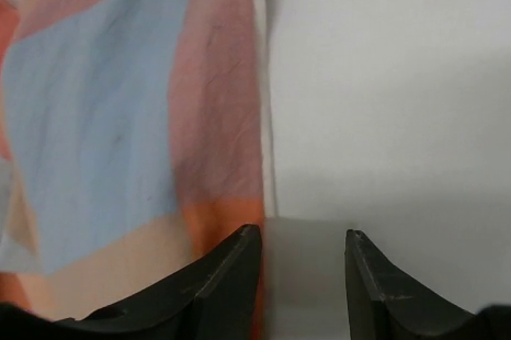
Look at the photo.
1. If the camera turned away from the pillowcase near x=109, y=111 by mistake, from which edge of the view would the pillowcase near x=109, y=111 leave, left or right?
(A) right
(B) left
(B) left
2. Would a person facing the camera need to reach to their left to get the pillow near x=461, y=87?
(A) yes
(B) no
(A) yes
